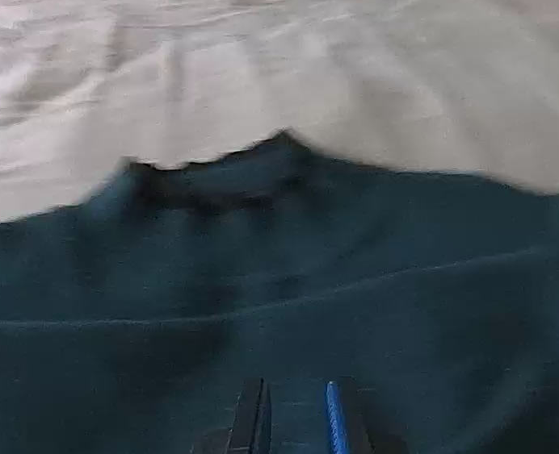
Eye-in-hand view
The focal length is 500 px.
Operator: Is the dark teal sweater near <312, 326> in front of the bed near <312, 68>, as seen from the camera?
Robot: yes
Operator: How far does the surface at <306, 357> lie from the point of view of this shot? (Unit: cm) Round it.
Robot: approximately 18 centimeters
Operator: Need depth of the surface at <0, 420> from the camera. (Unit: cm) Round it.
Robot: approximately 15 centimeters
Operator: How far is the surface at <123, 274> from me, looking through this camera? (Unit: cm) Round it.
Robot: approximately 21 centimeters
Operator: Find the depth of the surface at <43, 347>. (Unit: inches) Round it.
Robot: approximately 7 inches
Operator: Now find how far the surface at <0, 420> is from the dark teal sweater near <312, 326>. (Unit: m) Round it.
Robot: approximately 0.12 meters
